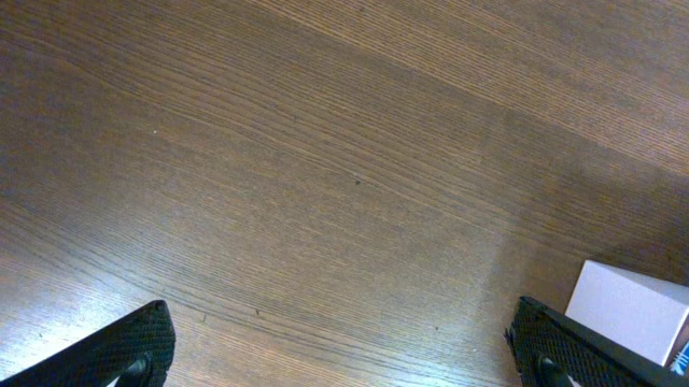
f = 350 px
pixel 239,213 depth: 30.7 centimeters
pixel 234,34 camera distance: 28.9 centimeters
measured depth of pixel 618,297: 26.5 centimeters
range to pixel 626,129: 30.2 centimeters
